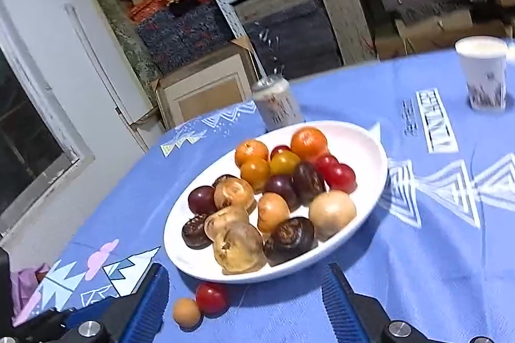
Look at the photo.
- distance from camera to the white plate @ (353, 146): 34.2 centimeters.
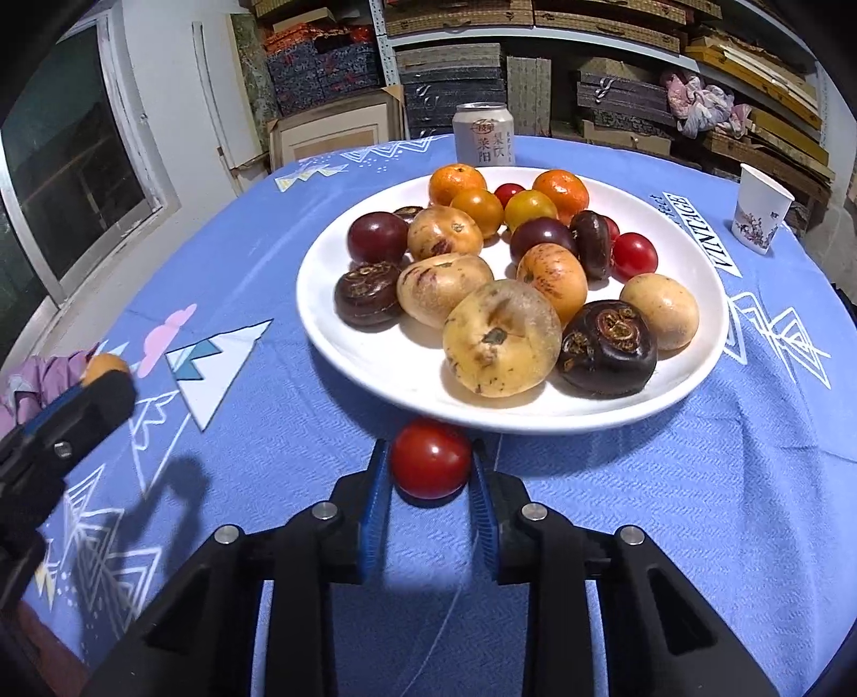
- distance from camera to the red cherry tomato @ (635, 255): 16.6 centimeters.
